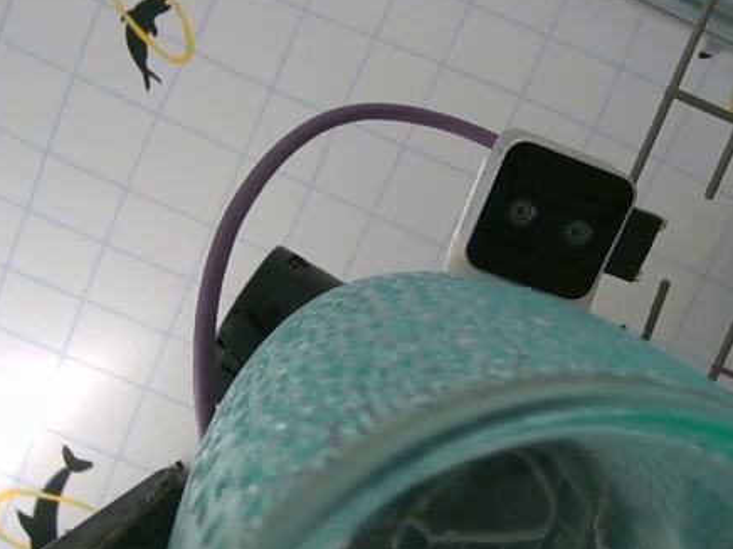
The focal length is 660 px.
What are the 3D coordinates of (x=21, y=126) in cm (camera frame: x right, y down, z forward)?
(-35.7, -15.4, 71.3)

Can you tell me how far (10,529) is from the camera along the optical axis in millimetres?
775

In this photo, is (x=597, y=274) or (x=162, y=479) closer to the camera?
(x=162, y=479)

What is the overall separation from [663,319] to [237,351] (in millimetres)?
558

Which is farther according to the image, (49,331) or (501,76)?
(49,331)

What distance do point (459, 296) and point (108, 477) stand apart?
760mm

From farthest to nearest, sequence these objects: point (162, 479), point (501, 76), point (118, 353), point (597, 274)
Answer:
1. point (118, 353)
2. point (501, 76)
3. point (597, 274)
4. point (162, 479)

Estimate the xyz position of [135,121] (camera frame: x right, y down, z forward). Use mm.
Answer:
(-238, -159, 702)

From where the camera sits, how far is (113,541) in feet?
0.242

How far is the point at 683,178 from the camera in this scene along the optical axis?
0.658 metres

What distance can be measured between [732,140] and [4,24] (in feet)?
2.311

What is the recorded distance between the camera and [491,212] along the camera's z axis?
190mm

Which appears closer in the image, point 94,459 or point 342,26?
point 342,26

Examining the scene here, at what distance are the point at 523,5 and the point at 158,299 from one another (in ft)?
1.607

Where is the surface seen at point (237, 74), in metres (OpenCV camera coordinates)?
(-0.131, -0.206, 0.686)

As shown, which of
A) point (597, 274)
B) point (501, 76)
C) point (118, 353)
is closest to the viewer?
point (597, 274)

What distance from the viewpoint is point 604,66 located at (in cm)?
65.1

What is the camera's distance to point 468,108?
67.0 cm

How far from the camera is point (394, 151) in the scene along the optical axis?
2.239ft

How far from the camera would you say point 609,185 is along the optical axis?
18.4 cm

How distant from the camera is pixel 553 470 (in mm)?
113

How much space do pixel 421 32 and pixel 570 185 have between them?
1.730ft

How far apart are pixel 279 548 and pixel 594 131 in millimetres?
669
